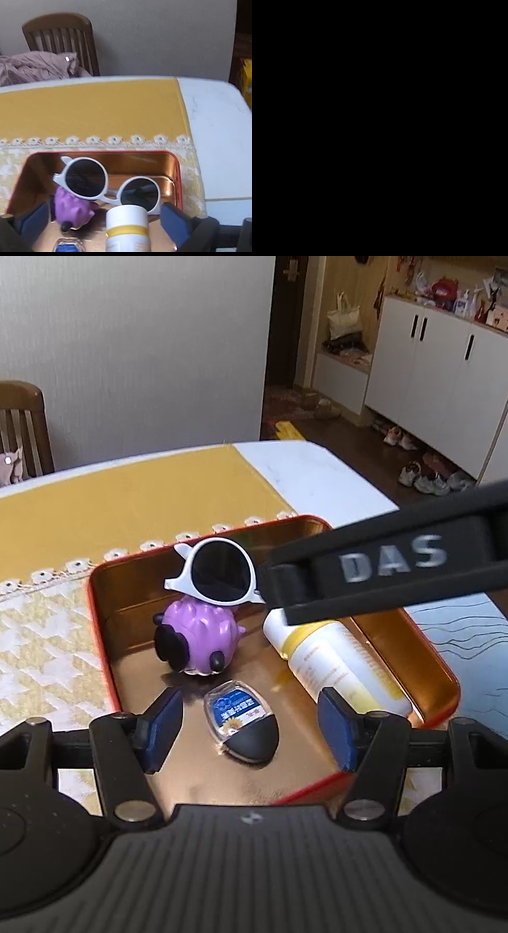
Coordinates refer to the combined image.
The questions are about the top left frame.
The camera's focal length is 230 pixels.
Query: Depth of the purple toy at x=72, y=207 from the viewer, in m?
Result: 0.223 metres
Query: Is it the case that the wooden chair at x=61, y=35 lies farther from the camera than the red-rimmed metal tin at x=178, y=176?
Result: yes
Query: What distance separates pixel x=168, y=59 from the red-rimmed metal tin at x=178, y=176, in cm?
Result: 104.5 centimetres
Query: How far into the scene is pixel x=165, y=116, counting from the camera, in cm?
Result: 38.6 centimetres
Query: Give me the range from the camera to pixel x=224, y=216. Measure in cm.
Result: 25.1 centimetres
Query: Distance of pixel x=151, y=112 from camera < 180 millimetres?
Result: no
